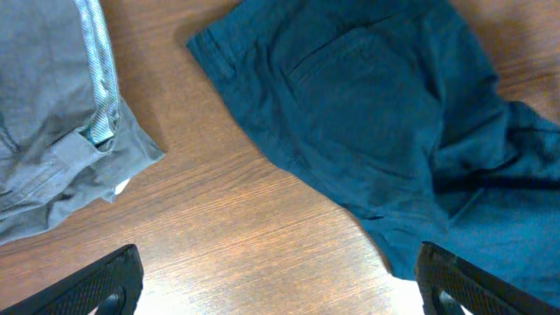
The shorts near (x=367, y=114) has a depth from the camera of 31.2 cm.
Seen from the wrist camera, the shorts near (x=367, y=114) is offset from the fingertips by 9.5 cm to the right.
